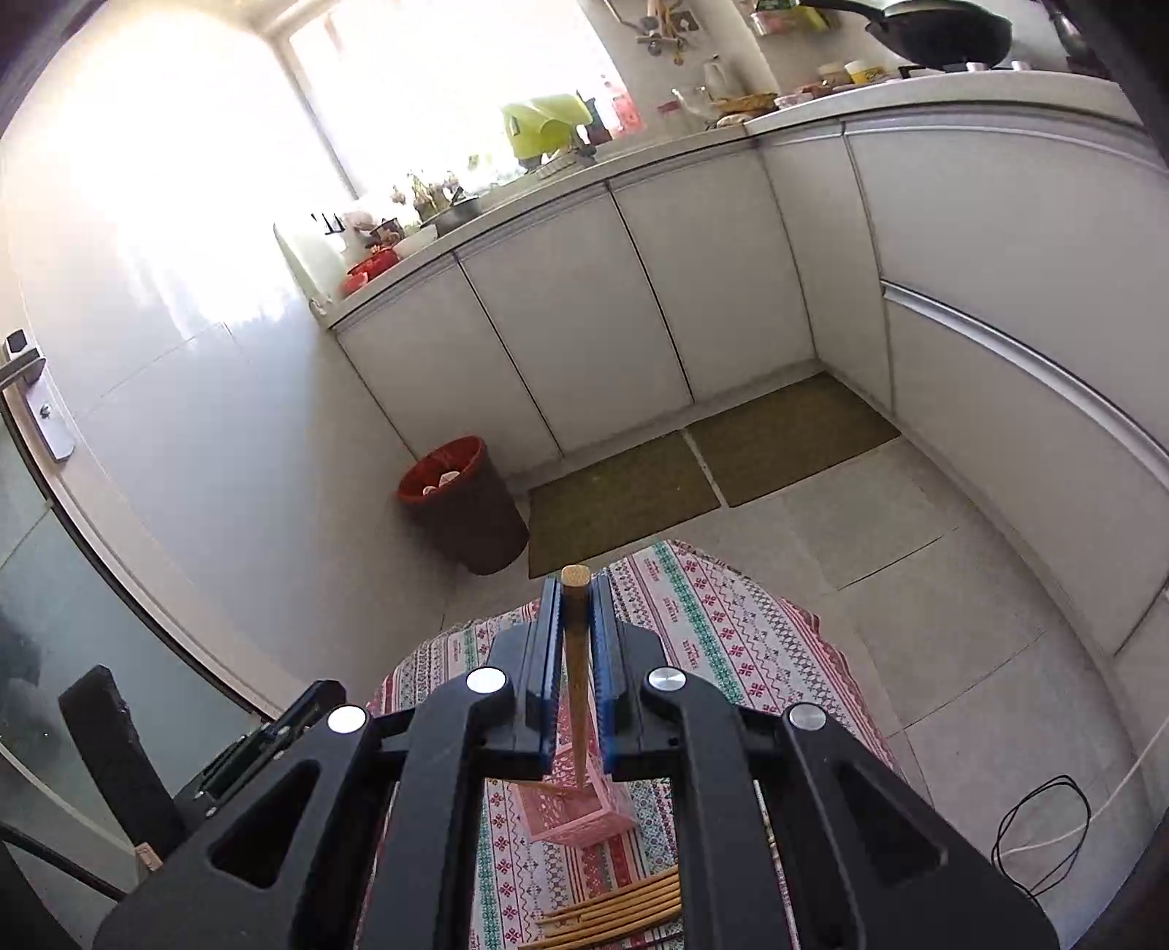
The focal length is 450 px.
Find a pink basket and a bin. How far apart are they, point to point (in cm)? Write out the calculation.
Pink basket: pixel (557, 812), depth ≈ 33.8 cm
Bin: pixel (468, 516), depth ≈ 105.3 cm
Gap in the image plane ≈ 33.1 cm
Depth gap = 105.3 - 33.8 = 71.5 cm
Distance = √(gap in the image plane² + depth gap²) = √(33.1² + 71.5²) = 78.8 cm
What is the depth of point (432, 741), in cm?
6.2
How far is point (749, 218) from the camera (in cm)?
91.8
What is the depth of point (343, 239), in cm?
121.2
